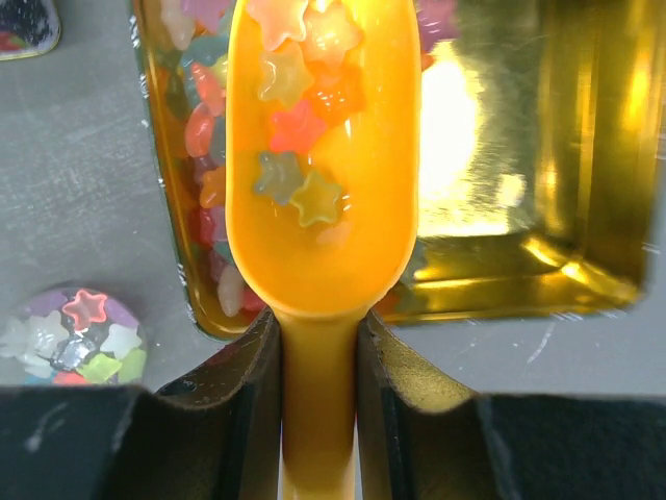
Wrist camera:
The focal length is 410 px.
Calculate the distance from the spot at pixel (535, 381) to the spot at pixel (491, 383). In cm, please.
4.6
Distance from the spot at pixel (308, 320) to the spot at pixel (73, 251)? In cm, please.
17.8
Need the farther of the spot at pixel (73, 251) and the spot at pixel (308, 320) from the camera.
spot at pixel (73, 251)
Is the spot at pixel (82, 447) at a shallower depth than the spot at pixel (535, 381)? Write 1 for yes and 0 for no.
1
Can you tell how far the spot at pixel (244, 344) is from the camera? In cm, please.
10.4
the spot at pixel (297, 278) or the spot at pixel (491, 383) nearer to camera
spot at pixel (297, 278)
